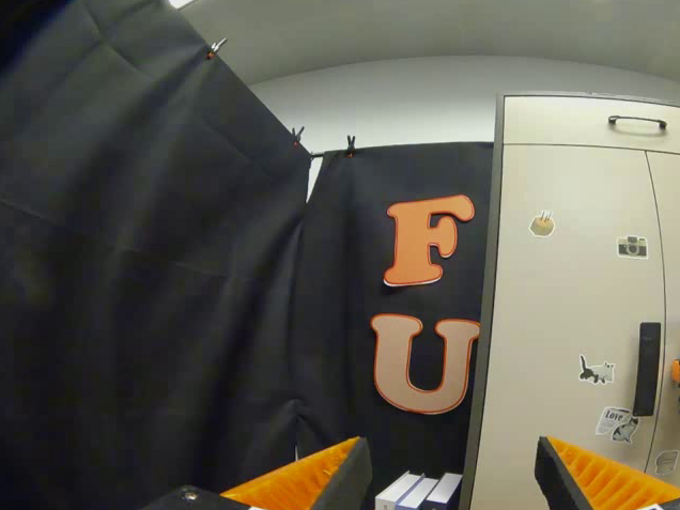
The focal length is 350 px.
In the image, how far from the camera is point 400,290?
102.4cm

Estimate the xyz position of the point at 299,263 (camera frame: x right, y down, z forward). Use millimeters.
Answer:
(-137, 31, 1150)

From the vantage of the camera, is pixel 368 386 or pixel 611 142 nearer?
pixel 611 142

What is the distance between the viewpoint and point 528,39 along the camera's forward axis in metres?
1.510

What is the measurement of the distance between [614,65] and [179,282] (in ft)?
8.683

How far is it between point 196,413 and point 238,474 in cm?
25.0

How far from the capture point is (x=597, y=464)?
0.248ft

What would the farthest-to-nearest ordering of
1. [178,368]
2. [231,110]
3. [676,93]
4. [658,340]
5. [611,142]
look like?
[676,93] > [231,110] > [178,368] > [611,142] > [658,340]

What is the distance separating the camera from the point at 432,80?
1.817 metres

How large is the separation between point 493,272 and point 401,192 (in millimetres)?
726

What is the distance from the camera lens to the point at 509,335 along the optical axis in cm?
42.0

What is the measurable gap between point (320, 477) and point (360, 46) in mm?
2611

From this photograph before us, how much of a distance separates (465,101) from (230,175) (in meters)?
1.418

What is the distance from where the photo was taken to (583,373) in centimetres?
34.8

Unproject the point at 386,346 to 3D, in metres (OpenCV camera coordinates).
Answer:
(0.130, 0.314, 0.993)

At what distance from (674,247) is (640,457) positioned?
368mm

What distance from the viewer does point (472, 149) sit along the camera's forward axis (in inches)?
42.84

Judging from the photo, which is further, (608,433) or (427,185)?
(427,185)

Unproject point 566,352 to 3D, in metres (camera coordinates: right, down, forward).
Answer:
(0.298, 0.153, 0.371)

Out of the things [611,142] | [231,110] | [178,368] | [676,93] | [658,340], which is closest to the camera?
[658,340]

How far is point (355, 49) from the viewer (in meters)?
2.078

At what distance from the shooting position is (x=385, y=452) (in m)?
0.910
